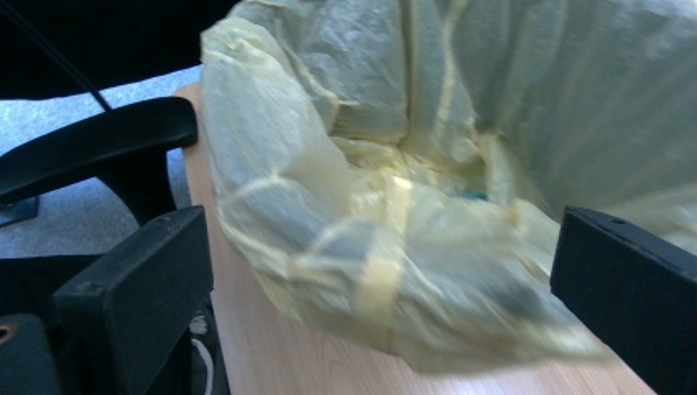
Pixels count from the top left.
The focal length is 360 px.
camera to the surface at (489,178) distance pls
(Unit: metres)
Seen from the camera, the surface at (489,178) lies at a depth of 0.296 m.

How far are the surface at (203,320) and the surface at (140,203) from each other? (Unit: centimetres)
The distance separating the surface at (203,320) and the surface at (140,203) is roughly 24.8 cm.

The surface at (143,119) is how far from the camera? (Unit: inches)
From the viewpoint of this photo, the surface at (143,119) is 19.1 in away.

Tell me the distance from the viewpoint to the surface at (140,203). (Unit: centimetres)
From where the picture was taken, the surface at (140,203) is about 54.3 cm away.

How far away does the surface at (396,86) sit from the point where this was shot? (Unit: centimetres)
The surface at (396,86) has a depth from the camera of 28.2 cm.

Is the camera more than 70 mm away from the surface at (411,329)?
yes

